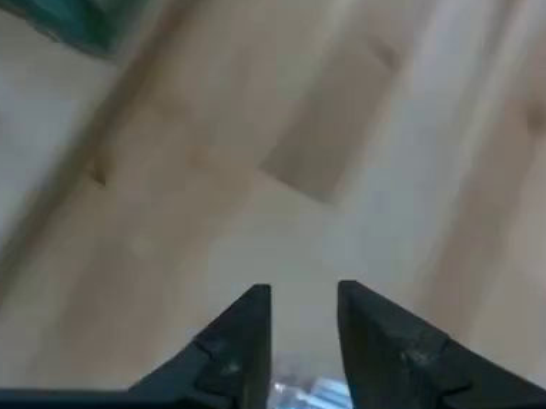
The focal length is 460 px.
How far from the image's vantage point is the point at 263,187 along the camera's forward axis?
0.241 meters

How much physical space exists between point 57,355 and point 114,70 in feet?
0.441

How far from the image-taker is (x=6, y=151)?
187 mm

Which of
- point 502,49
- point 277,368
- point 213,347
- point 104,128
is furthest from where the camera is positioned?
point 502,49

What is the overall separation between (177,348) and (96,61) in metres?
0.136

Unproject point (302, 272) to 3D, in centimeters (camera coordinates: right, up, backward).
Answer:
(1.5, -3.4, -23.0)

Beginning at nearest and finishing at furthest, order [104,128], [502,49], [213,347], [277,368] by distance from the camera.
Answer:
[213,347] → [277,368] → [104,128] → [502,49]

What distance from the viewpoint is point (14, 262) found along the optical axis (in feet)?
0.716

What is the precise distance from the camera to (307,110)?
0.837 ft

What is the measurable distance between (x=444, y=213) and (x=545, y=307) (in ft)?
0.227

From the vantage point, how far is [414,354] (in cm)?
6.8

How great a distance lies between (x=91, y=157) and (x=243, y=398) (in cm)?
20.5

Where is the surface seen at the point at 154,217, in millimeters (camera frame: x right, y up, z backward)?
(-60, -7, -231)

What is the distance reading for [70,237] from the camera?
224mm

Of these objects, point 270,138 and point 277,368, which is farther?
point 270,138

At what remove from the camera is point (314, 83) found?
260 mm

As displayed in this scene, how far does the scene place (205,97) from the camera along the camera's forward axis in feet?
0.825

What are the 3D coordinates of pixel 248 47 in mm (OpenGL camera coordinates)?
(-14, 88, -262)

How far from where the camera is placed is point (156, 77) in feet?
0.827

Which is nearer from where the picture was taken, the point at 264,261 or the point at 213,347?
the point at 213,347

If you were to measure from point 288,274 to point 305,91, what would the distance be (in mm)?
101

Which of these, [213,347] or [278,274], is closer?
[213,347]

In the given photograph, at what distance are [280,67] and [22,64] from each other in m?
0.130
